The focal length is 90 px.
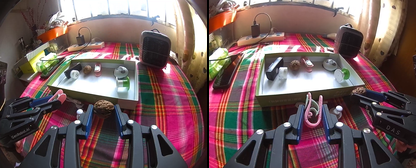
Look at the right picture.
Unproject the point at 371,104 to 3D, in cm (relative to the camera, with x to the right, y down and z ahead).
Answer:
(8.6, 2.9, 10.8)

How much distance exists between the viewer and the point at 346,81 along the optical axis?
251mm

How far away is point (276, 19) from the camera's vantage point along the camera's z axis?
0.421 m

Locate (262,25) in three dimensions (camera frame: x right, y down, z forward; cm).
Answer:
(-31.4, -36.9, 41.2)

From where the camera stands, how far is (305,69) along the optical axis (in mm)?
251

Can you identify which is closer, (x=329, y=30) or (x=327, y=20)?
(x=327, y=20)

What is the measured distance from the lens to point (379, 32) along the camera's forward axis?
574 millimetres

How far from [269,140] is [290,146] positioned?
0.073m

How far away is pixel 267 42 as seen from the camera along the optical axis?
353 millimetres

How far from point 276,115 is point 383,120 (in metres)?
0.165

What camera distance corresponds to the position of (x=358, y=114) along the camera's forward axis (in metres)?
0.179

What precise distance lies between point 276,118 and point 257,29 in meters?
0.419

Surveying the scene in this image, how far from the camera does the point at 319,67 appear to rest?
0.882 feet

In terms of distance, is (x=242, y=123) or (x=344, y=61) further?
(x=344, y=61)

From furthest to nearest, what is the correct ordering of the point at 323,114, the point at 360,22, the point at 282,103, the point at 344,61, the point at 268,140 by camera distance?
1. the point at 360,22
2. the point at 344,61
3. the point at 282,103
4. the point at 323,114
5. the point at 268,140

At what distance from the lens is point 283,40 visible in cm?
38.6

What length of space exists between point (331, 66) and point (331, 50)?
15.7 cm

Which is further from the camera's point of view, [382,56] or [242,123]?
[382,56]

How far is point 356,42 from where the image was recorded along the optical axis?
0.305 metres

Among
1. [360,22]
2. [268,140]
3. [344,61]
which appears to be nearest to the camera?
[268,140]

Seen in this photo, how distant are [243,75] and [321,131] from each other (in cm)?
23.8

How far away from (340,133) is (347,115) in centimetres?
11.9

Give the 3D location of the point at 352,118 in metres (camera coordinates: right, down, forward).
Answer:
(0.085, 0.074, 0.171)
